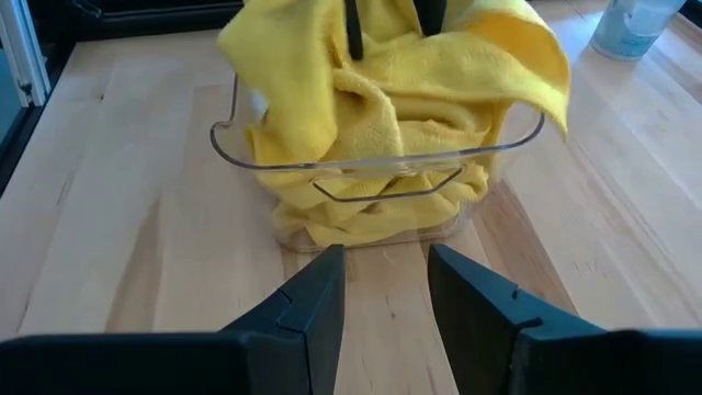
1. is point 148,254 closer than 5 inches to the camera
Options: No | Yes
No
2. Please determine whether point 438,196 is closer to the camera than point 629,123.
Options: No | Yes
Yes
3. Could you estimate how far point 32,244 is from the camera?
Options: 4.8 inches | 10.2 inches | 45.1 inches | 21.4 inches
10.2 inches
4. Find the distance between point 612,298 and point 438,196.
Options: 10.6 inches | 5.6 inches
5.6 inches
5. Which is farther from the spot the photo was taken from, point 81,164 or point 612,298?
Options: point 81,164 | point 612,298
point 81,164
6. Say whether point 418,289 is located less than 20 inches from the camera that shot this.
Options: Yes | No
Yes
